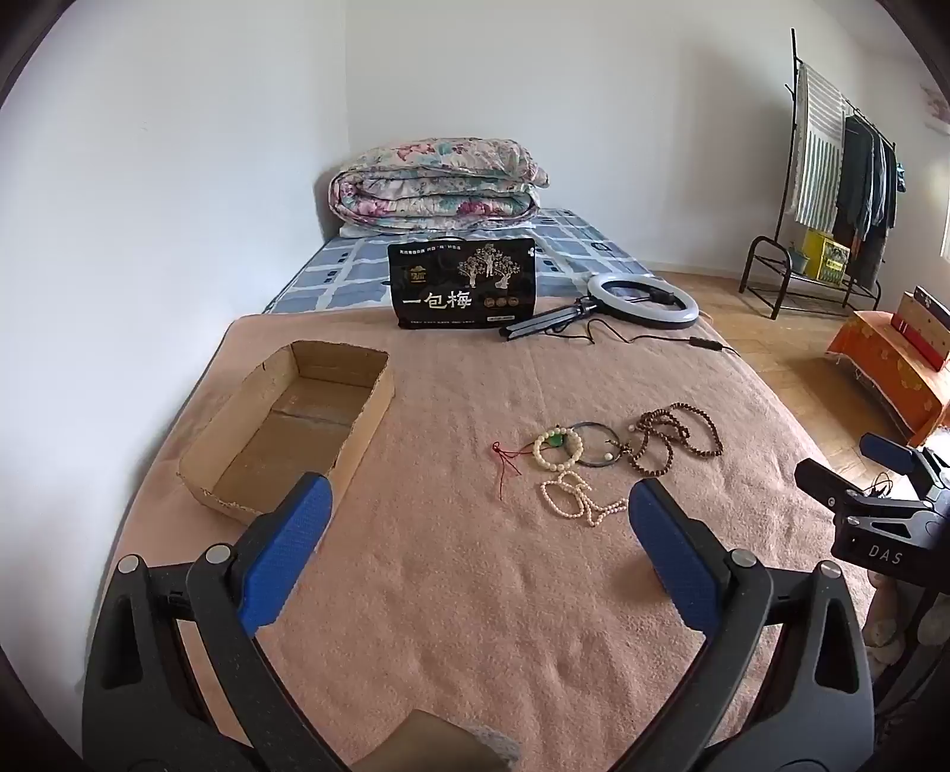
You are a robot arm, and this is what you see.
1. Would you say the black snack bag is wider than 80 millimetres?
Yes
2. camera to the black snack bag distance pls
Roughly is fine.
583 millimetres
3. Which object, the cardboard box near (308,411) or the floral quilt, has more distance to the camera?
The floral quilt
